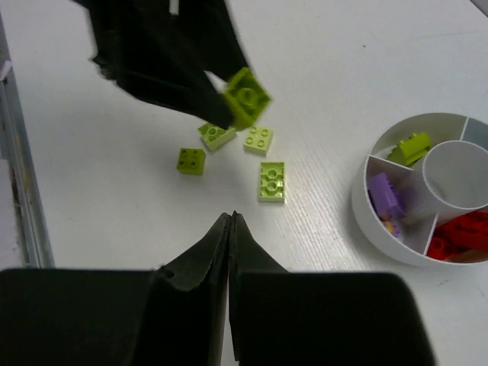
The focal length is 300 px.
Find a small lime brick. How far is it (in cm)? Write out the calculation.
Location: (192, 158)
Opposite edges: (178, 159), (203, 162)
Apparent size = √((203 − 178)² + (162 − 159)²) = 25 px
Physical size ≈ 3.4 cm
Distance from the camera = focal length × physical size / apparent size = 300 × 3.4 / 25 = 40.8 cm
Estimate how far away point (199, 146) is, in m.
0.427
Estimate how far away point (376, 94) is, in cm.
41.2
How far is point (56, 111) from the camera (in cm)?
48.4
